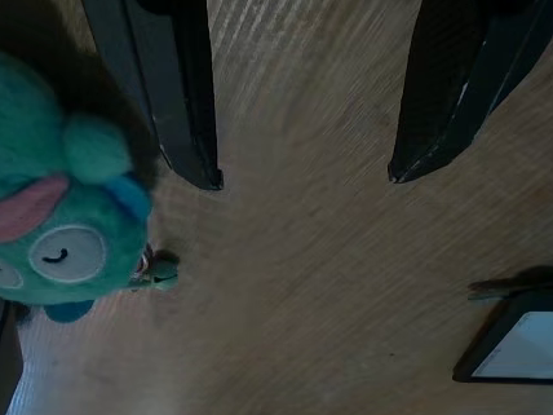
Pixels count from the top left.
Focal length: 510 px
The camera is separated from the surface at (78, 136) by 146 millimetres.
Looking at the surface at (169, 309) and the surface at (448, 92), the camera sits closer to the surface at (448, 92).
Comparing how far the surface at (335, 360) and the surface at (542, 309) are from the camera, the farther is the surface at (335, 360).
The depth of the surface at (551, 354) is 272 millimetres.
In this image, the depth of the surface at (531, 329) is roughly 252 millimetres.
